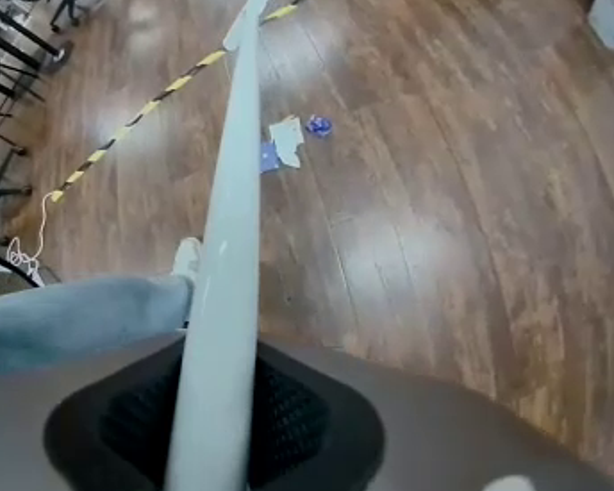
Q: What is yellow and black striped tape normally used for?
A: It is used to mark off an area or warn of a hazard.
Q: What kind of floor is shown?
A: Brown wood-look planks
Q: what is the distance from camera to the trash near (286, 143) minus the distance to the spot near (229, 195)
Report lengths in cm. Tell me briefly.
A: Around 70 cm deeper.
Q: Under 200 cm from the camera, the spot at (359, 166)?
A: Yes.
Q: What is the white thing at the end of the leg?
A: A shoe
Q: I want to know how far the spot at (350, 158) is from the camera. Report lengths in cm. Tell me briefly.
A: Approximately 78 cm.
